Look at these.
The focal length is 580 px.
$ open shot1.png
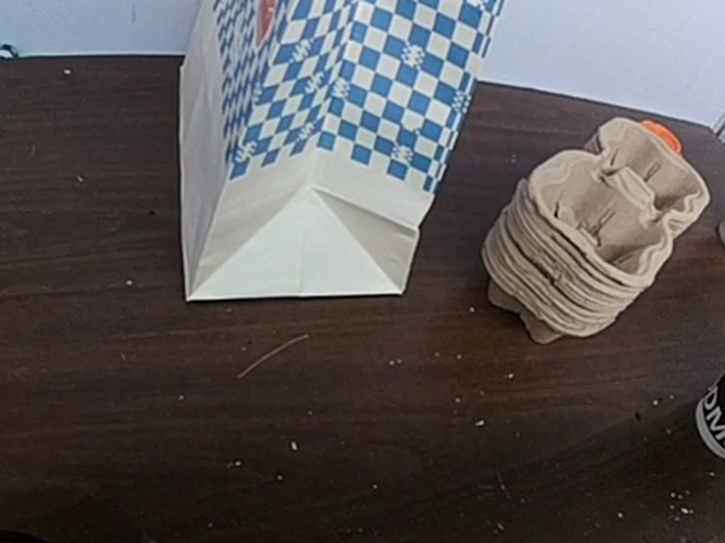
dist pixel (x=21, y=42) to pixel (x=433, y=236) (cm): 46
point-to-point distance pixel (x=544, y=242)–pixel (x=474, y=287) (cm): 10
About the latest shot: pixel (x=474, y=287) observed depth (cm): 44
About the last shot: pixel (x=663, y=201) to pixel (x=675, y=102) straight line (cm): 42
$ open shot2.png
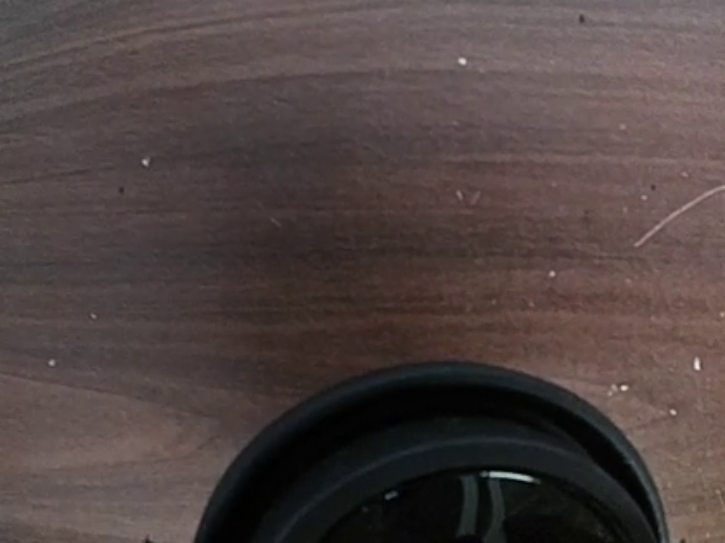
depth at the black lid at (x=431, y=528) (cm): 8
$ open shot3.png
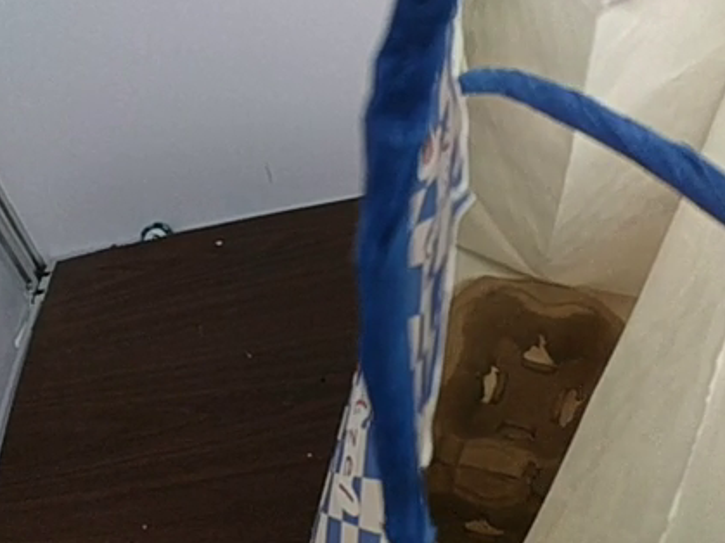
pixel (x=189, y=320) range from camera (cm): 51
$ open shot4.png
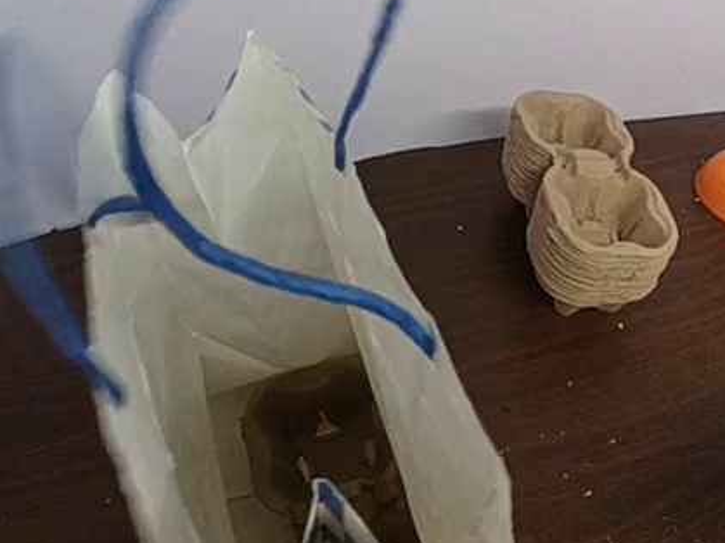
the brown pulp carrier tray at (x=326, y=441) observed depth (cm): 38
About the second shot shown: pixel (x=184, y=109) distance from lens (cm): 22
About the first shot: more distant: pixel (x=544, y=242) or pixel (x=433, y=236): pixel (x=433, y=236)
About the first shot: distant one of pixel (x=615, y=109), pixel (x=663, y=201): pixel (x=615, y=109)
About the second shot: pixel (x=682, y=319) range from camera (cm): 20
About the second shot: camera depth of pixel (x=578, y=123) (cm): 22
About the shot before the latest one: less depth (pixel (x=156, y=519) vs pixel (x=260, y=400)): pixel (x=156, y=519)
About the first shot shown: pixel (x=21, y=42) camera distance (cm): 50
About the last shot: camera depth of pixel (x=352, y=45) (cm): 56
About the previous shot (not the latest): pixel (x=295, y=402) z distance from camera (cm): 43
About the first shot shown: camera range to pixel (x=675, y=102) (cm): 76
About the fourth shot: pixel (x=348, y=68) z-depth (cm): 58
